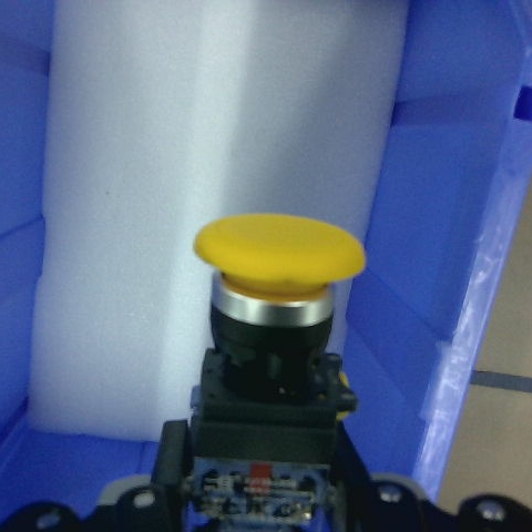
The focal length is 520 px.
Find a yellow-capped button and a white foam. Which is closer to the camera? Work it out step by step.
Yellow-capped button: at (272, 255), depth ~ 12.3 cm
White foam: at (197, 111), depth ~ 26.3 cm
Comparison: 12.3 < 26.3
Closer to the camera: yellow-capped button
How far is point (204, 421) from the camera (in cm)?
12.4
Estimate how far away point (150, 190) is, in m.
0.274
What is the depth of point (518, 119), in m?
0.163
